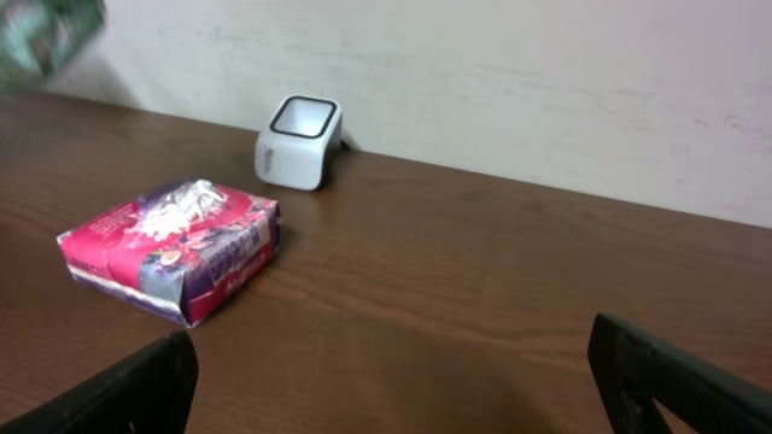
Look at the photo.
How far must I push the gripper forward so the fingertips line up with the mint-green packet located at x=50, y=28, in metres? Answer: 0.174 metres
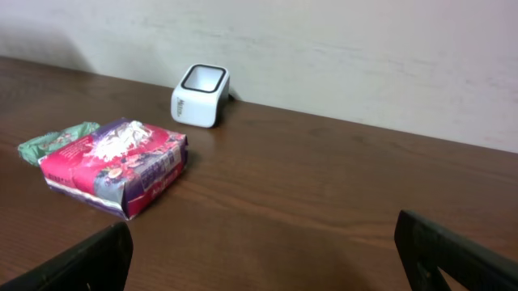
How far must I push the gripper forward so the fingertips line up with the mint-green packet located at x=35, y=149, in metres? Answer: 0.232 metres
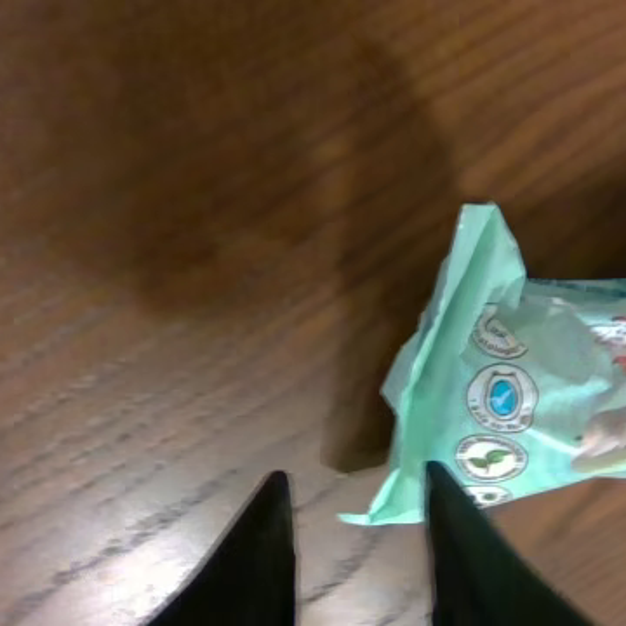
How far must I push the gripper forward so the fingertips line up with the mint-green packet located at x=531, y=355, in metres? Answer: 0.027 metres
